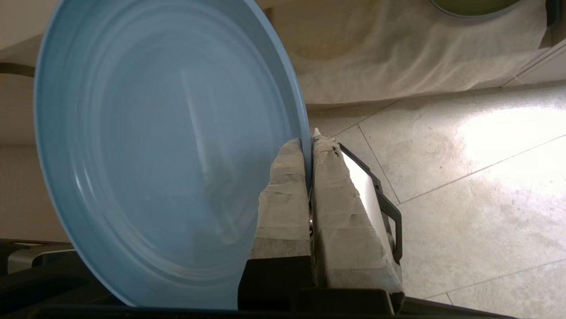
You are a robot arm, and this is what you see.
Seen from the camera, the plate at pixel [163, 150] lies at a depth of 185 millimetres.
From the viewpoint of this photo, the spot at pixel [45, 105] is 178 millimetres away.
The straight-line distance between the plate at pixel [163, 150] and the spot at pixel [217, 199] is 49 millimetres.
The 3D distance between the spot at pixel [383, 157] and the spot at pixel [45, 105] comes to 995 millimetres.
